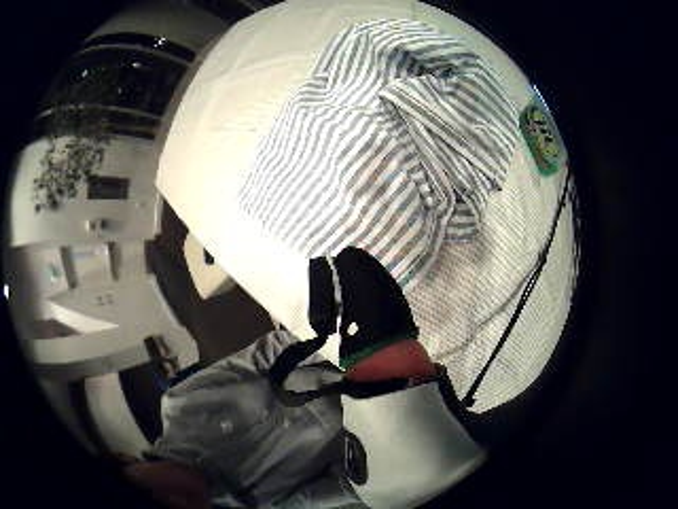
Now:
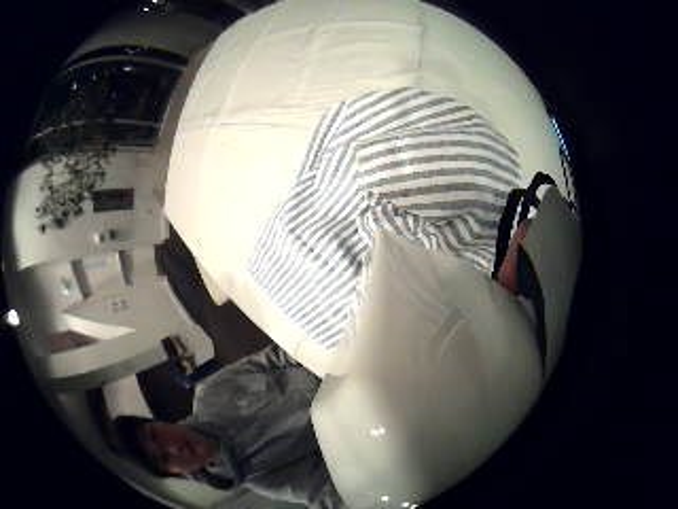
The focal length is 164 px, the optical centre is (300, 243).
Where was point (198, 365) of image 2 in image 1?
[180, 369]
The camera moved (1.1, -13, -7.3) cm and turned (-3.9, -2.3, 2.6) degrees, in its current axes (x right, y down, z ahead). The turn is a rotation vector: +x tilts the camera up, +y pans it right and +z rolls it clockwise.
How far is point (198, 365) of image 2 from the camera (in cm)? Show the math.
Same point in image 1: (180, 369)
Lens distortion: too large to triangulate
Depth by eye ≈ 203.8 cm
